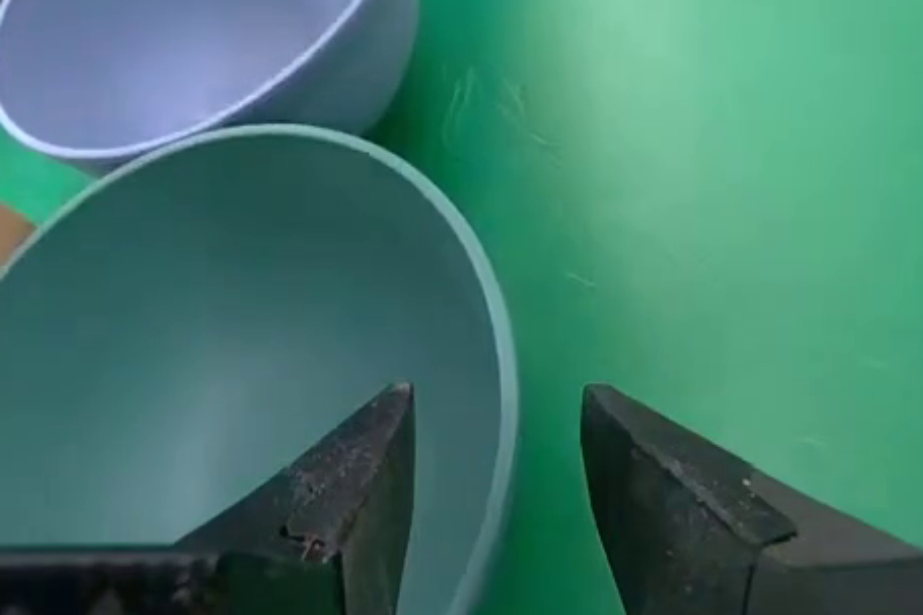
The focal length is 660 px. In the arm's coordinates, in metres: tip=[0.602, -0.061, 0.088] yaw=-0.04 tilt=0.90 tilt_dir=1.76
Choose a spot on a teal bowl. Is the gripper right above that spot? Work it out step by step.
Teal bowl: pixel (256, 281)
Spot straight below the gripper: (558, 506)
Offset right in the picture ≈ -0.077 m
Offset up in the picture ≈ 0.060 m
Picture right, in the arm's axes = (cos(yaw), sin(yaw)) = (cos(-0.04), sin(-0.04)) = (0.999, -0.040)
Picture up, in the arm's axes = (-sin(yaw), cos(yaw)) = (0.040, 0.999)
Move = offset right × picture right + offset up × picture up = -0.077 × (0.999, -0.040) + 0.060 × (0.040, 0.999) = (-0.075, 0.063) m
Goal = tip + move = (0.602, -0.061) + (-0.075, 0.063) = (0.527, 0.002) m
Length of the move = √((-0.075)² + 0.063²) = 0.098 m
Lined up (within 0.02 m)? 0.098 ≥ 0.02, so no
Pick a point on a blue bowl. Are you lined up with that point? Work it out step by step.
Blue bowl: pixel (179, 29)
Spot straight below the gripper: (558, 506)
Offset right in the picture ≈ -0.127 m
Offset up in the picture ≈ 0.181 m
Picture right, in the arm's axes = (cos(yaw), sin(yaw)) = (cos(-0.04), sin(-0.04)) = (0.999, -0.040)
Picture up, in the arm's axes = (-sin(yaw), cos(yaw)) = (0.040, 0.999)
Move = offset right × picture right + offset up × picture up = -0.127 × (0.999, -0.040) + 0.181 × (0.040, 0.999) = (-0.120, 0.186) m
Goal = tip + move = (0.602, -0.061) + (-0.120, 0.186) = (0.482, 0.125) m
Length of the move = √((-0.120)² + 0.186²) = 0.221 m
Lined up (within 0.02 m)? 0.221 ≥ 0.02, so no
